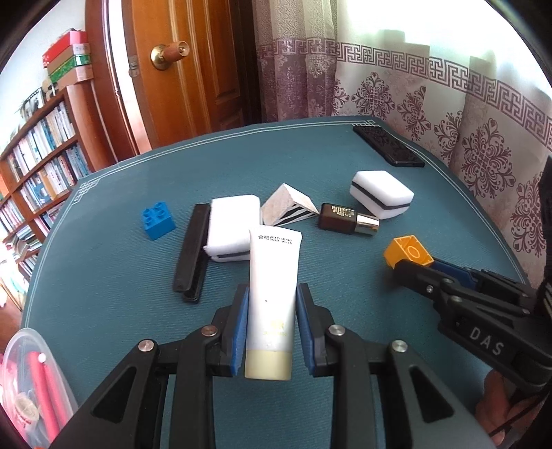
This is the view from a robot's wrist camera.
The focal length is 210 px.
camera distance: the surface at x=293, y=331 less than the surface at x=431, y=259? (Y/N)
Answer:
Y.
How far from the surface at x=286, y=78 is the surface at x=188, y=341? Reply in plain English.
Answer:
That's roughly 569 mm.
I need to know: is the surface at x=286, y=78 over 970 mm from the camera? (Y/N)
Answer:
N.
